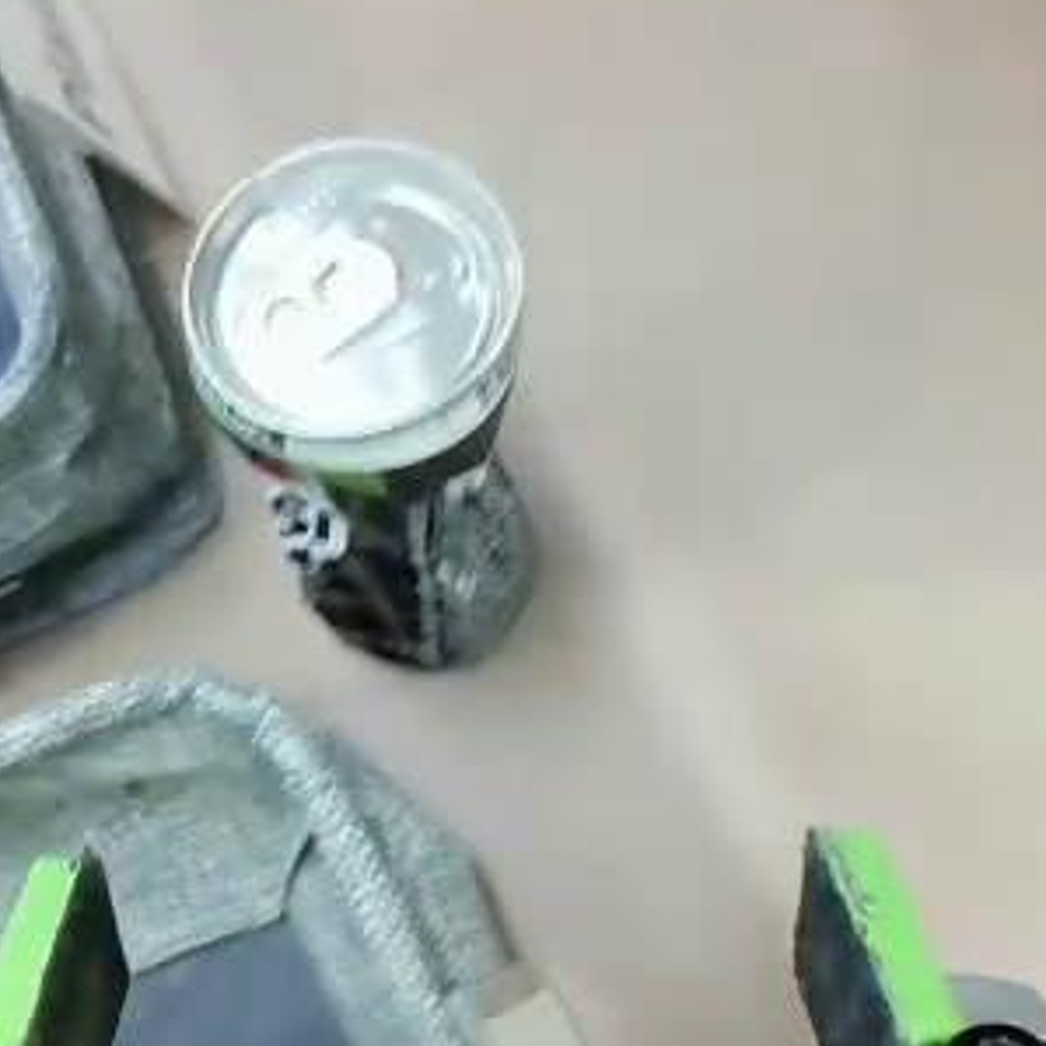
**What's the grasp width for the can at [355, 278]?**
0.047 meters.

**I'd like the distance from the camera to the can at [355, 278].**
0.196 meters.

